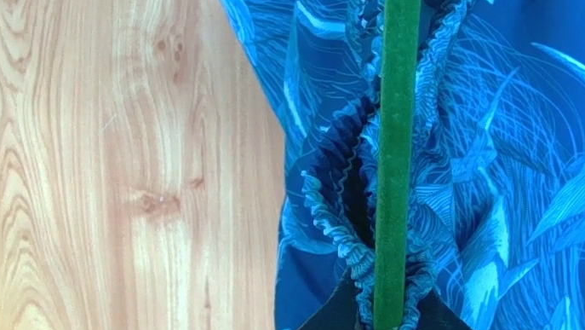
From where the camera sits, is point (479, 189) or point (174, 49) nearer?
point (479, 189)

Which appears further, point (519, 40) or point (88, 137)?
point (88, 137)

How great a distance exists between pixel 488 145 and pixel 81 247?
0.26 meters

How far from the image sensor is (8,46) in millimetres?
362

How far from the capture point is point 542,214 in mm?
230

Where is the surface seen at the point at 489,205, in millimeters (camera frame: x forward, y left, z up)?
(229, -85, -17)

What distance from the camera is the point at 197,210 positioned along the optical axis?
33.8cm

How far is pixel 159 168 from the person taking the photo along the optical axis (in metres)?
0.34

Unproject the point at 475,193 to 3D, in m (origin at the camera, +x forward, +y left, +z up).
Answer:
(0.229, -0.079, -0.012)

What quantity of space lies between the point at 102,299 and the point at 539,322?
0.27 m

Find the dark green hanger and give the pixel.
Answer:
[400,83]

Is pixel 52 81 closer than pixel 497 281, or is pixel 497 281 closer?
pixel 497 281

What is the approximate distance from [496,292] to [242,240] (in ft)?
0.52

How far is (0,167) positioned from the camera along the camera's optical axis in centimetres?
38.1

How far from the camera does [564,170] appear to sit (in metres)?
0.23

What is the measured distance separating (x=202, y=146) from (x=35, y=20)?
0.12 metres

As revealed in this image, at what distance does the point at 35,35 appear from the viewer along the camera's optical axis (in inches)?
13.96

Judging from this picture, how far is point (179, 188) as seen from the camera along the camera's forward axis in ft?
1.11

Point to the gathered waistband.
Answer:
(442, 31)
